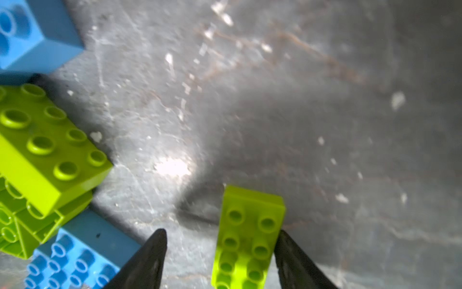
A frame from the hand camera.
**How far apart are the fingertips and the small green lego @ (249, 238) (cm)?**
2.0 centimetres

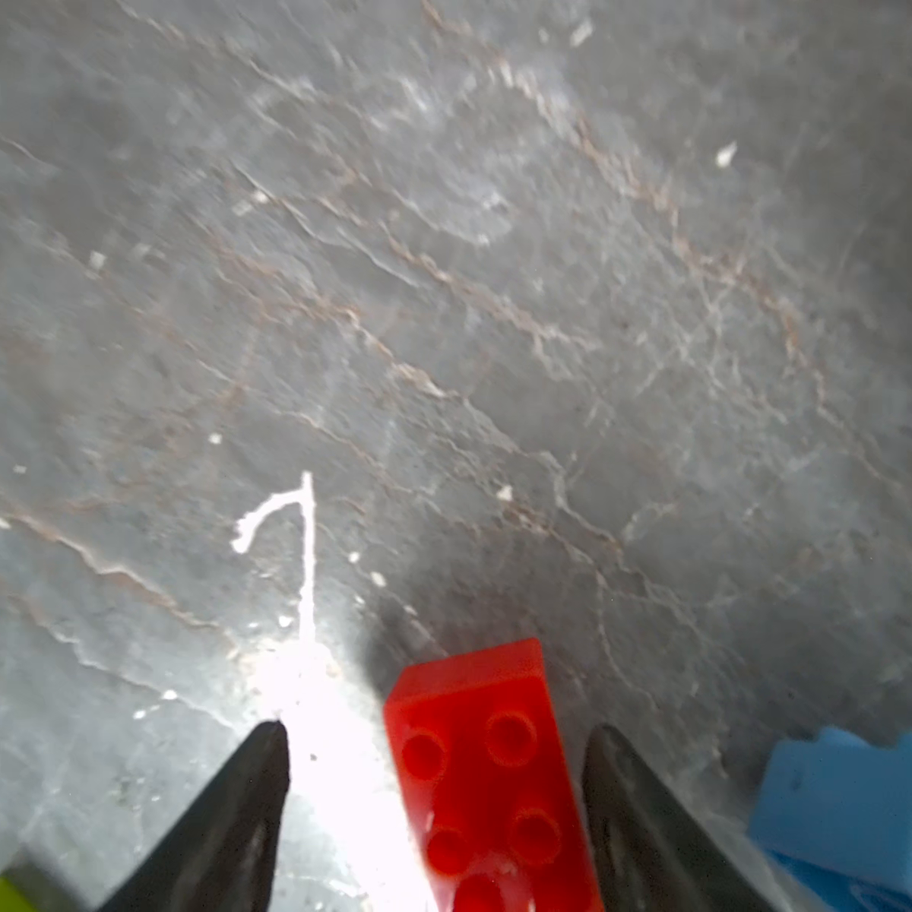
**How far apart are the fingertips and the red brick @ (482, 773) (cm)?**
1.0 centimetres

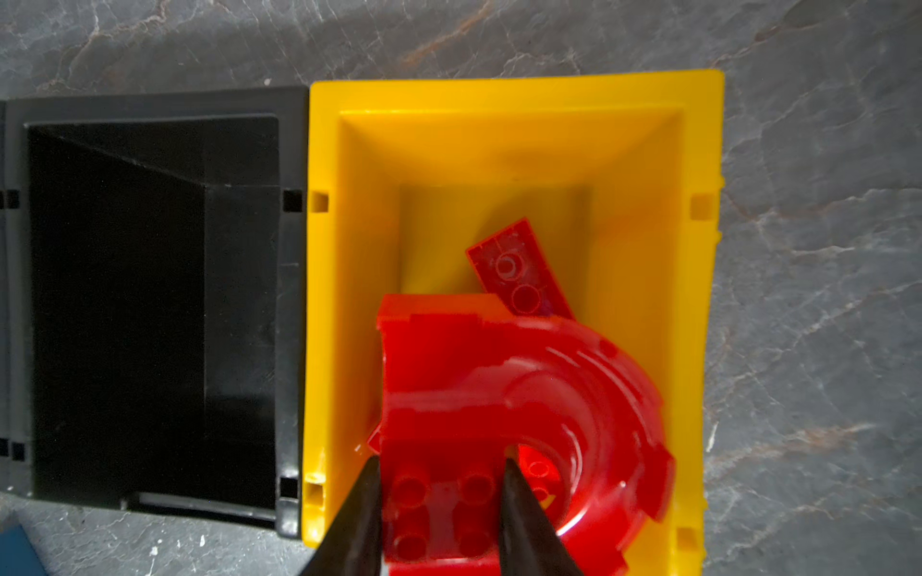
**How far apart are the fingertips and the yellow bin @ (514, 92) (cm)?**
10.5 centimetres

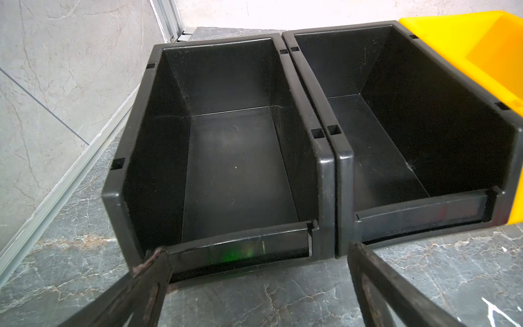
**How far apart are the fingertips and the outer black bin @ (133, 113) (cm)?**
11.8 centimetres

